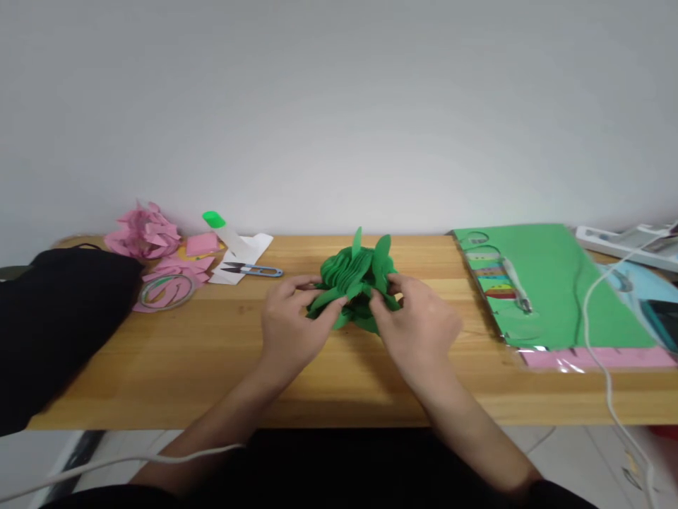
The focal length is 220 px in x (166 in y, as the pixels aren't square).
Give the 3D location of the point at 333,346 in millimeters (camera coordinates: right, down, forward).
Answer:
(-6, 172, 314)

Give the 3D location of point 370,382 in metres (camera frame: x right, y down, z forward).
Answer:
(0.042, 0.224, 0.290)

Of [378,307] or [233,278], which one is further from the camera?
[233,278]

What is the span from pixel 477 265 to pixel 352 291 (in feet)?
0.891

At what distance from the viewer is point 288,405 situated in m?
0.289

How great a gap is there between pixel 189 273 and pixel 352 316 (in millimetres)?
319

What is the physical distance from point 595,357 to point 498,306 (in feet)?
0.404

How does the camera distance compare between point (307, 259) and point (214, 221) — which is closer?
point (214, 221)

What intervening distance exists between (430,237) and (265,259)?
0.345 m

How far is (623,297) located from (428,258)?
0.998 ft

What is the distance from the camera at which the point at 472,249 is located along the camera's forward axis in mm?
428

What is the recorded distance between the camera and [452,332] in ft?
0.625

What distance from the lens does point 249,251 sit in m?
0.419

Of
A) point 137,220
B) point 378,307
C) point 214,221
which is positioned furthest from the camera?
point 137,220

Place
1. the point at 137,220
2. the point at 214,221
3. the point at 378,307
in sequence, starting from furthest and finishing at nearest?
the point at 137,220, the point at 214,221, the point at 378,307

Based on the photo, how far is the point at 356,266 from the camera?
0.236 m

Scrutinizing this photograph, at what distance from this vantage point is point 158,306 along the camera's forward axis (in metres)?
0.372

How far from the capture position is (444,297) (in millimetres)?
376

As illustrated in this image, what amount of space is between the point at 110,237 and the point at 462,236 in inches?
25.03

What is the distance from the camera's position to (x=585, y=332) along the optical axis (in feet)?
0.984

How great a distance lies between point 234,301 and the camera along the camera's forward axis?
376 mm

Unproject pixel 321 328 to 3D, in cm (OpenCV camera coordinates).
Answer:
(-1.7, 9.5, 21.5)

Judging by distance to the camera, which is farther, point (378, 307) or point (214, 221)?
point (214, 221)
